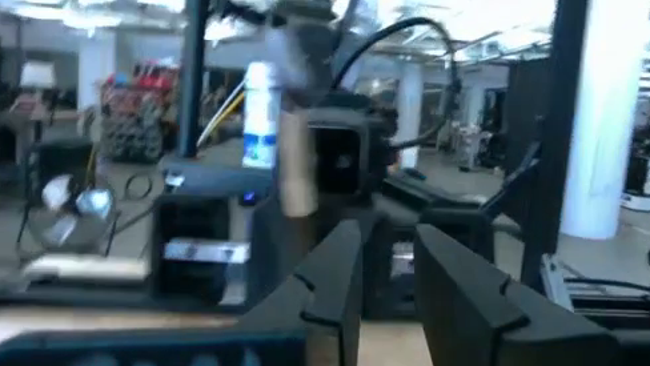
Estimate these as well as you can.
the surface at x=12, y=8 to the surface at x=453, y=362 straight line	5.66 m.
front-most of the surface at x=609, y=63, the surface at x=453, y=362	The surface at x=453, y=362.
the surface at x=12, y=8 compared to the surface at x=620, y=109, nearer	The surface at x=620, y=109.
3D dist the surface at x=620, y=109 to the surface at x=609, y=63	0.40 m.
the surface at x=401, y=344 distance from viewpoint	0.54 m.
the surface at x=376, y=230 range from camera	0.23 m.
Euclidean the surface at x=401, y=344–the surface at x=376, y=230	0.36 m.
